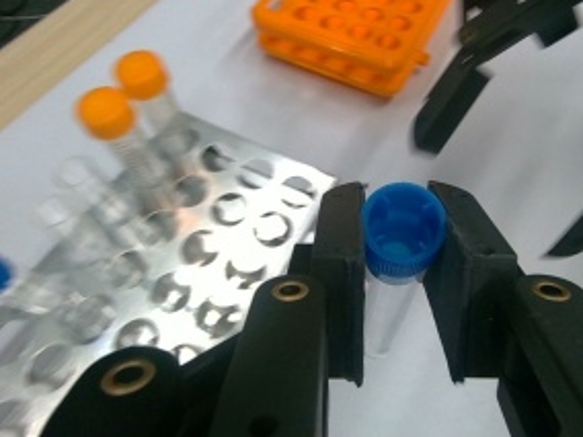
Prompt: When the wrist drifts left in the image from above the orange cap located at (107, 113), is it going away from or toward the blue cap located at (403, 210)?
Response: away from

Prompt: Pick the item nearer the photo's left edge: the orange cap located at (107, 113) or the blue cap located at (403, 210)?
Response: the orange cap

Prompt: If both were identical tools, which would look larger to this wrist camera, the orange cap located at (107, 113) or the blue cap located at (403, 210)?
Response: the blue cap

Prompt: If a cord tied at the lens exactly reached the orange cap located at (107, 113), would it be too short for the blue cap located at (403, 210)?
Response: no

